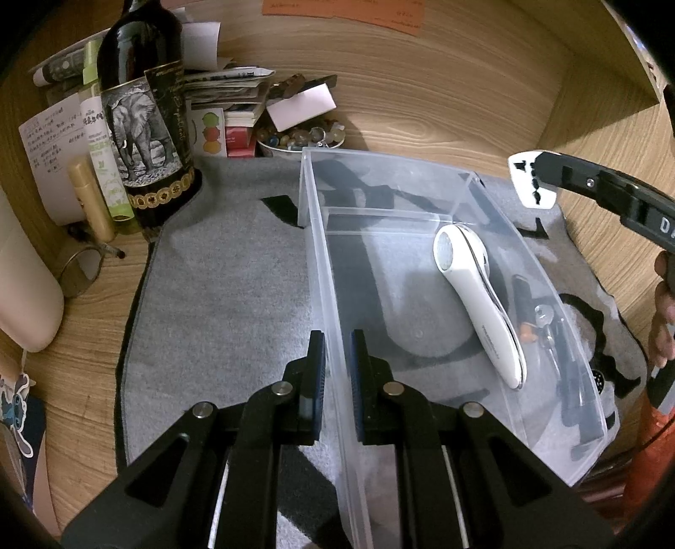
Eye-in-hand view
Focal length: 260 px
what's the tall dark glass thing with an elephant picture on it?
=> it's a bottle with an elephant on its label.
What distance is there between the grey mat at (220, 295) and pixel (417, 276)? Use inches.
=> distance from the grey mat at (220, 295) to pixel (417, 276) is roughly 6.3 inches
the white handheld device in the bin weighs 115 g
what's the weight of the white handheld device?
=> 115 g
Is pixel (317, 372) less than 7 inches from the camera?
=> yes
How far does the grey mat at (220, 295) lie from the point of view of this shot? Use inches.
=> The z-distance from the camera to the grey mat at (220, 295) is 6.9 inches.
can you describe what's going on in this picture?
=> a black gripper is reaching over a clear plastic bin on a grey cloth, with a white handheld device lying in the bin. a hand on the right is holding another black tool with a white piece at its tip. bottles, papers and a bowl of small things are crowded along the back of the wooden space.
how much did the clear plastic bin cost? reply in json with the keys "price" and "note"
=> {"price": null, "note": "can't tell the price from a photo"}
